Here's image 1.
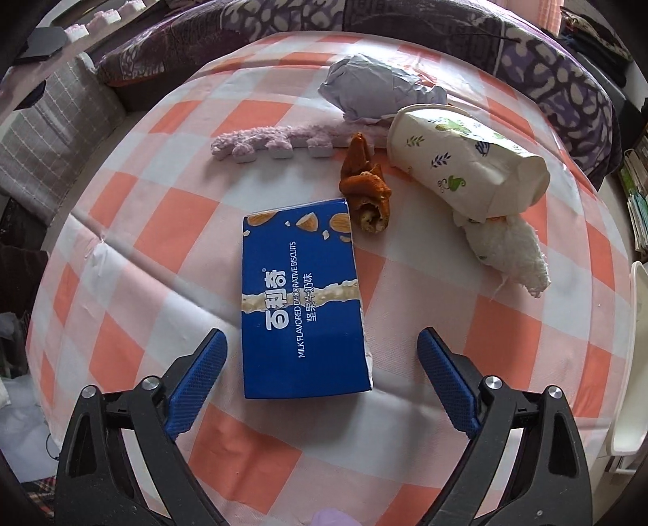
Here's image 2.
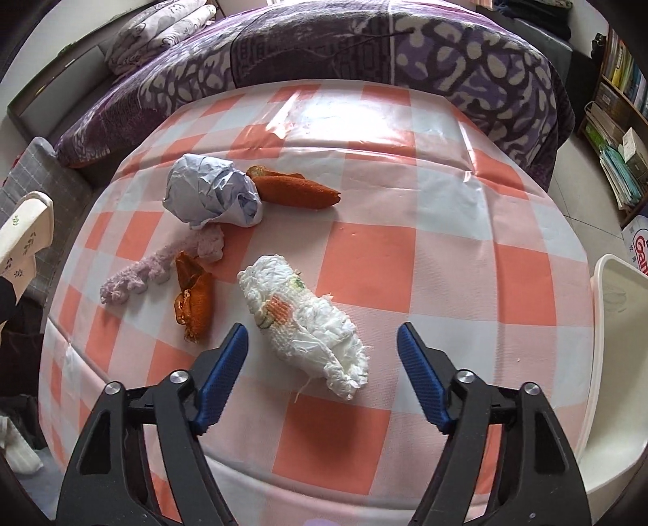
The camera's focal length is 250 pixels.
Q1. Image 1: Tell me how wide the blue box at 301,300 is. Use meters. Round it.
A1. That'd be about 0.05 metres.

